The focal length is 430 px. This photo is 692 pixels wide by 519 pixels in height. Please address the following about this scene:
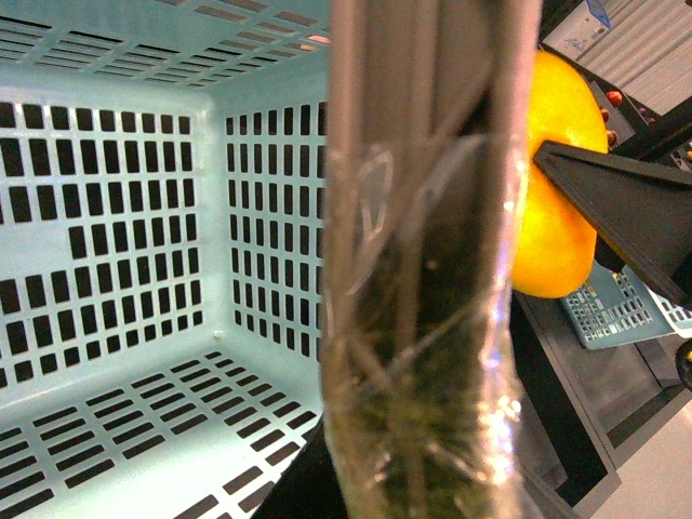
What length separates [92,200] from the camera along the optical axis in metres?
0.275

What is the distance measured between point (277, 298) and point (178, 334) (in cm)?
8.6

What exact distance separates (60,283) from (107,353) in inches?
2.31

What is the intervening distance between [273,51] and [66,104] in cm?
12.8

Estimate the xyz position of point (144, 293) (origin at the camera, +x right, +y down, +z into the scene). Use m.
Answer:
(-0.145, 0.020, 0.310)

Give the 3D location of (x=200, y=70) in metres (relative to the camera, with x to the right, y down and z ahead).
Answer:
(-0.085, -0.113, 0.250)

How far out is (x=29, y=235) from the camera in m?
0.255

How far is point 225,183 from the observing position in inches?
12.69

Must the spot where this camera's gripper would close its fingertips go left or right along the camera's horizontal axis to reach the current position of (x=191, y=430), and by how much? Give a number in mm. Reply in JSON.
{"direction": "left", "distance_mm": 104}

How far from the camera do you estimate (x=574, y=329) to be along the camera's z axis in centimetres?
103.4

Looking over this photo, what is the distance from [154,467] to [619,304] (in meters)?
1.006

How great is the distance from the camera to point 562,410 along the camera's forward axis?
73.4cm

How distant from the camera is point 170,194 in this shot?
30.9 centimetres

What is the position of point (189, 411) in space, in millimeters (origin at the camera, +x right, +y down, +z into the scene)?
(-101, 95, 279)

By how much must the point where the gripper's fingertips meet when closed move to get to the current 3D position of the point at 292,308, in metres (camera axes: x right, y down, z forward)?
(-0.048, 0.013, 0.208)

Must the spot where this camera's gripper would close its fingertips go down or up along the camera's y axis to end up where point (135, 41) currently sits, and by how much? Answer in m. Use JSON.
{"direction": "up", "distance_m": 0.122}

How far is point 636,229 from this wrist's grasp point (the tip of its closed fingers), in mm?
126

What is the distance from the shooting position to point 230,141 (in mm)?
302

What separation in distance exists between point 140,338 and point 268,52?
0.712ft

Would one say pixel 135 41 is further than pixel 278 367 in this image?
No

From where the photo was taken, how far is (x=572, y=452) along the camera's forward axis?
0.718 m

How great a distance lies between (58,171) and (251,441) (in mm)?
200

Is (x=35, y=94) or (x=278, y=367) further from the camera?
(x=278, y=367)

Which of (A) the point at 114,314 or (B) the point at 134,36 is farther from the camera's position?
(A) the point at 114,314

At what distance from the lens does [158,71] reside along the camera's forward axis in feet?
0.807
